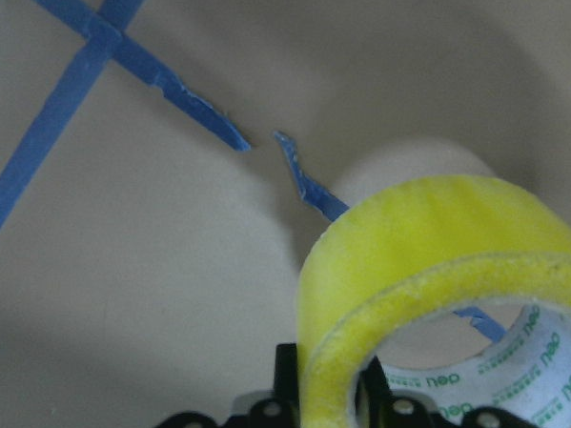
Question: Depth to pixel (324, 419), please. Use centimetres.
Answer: About 13.4 cm

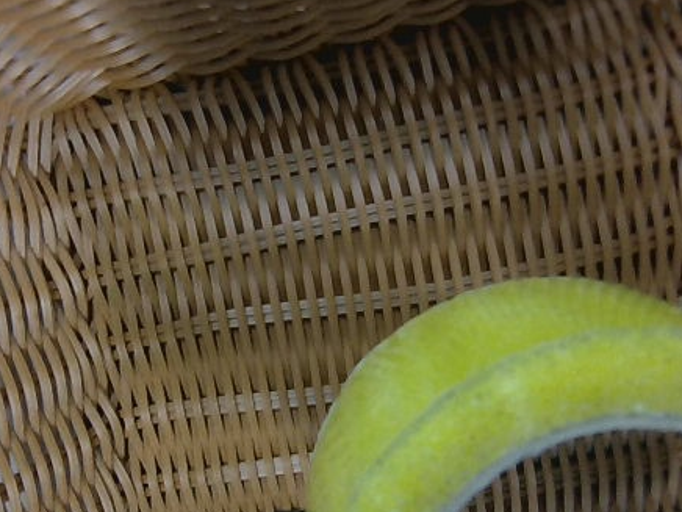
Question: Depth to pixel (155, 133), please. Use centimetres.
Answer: About 22.9 cm

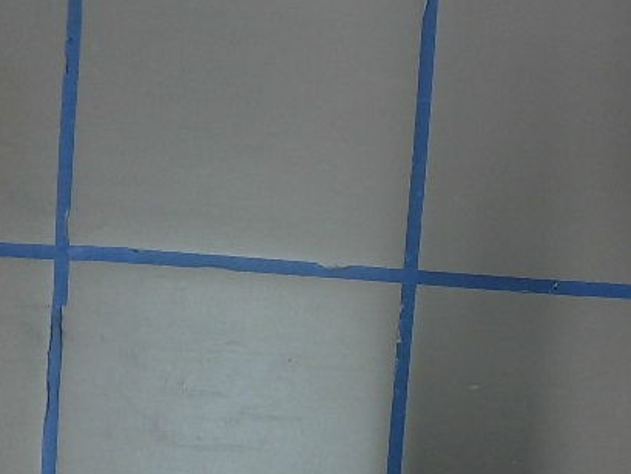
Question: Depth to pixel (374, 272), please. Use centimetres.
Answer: About 49.4 cm

